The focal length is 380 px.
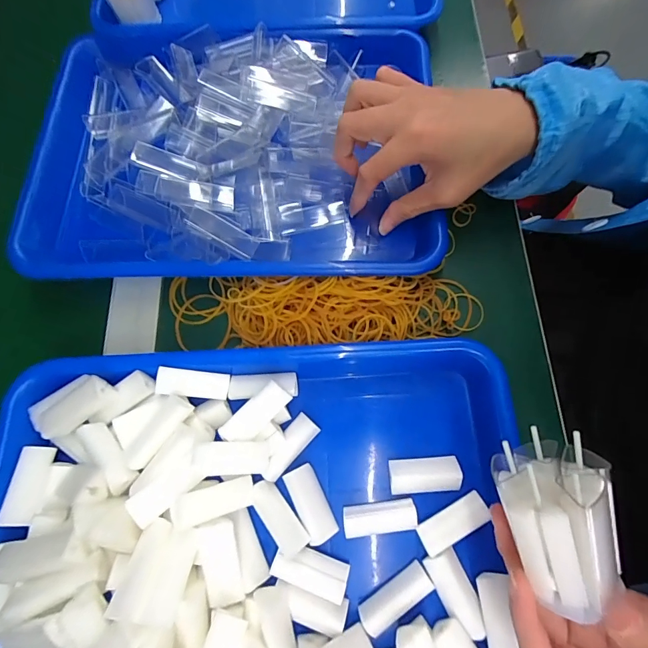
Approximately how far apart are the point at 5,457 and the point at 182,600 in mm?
146

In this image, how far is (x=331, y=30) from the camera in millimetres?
338

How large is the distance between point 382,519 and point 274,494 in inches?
2.76

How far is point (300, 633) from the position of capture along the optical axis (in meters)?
0.231

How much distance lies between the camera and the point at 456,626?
0.719 feet

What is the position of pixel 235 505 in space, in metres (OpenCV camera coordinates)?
(-0.053, 0.109, 0.234)

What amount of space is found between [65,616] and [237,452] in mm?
108

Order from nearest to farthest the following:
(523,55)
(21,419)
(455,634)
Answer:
(455,634) < (21,419) < (523,55)

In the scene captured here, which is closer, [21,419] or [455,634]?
[455,634]

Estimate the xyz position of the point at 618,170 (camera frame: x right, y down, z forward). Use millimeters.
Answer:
(241, -126, 291)

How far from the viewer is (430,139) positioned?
0.777 feet

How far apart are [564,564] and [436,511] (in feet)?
0.294

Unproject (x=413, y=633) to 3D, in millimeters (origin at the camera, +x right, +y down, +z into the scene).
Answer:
(49, 168, 208)

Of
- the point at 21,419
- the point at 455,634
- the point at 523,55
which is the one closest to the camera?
the point at 455,634

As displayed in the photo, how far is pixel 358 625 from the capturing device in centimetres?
22.4

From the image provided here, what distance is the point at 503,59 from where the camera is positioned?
0.635m

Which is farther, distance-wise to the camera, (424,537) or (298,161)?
(298,161)

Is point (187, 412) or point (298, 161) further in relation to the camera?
point (298, 161)

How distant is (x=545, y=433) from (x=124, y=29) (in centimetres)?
48.7

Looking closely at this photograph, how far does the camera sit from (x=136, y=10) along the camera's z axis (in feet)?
1.131

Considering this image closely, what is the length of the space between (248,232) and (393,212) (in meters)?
0.118

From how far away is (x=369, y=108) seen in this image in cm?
25.6

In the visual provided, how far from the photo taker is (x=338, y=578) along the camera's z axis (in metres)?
0.229
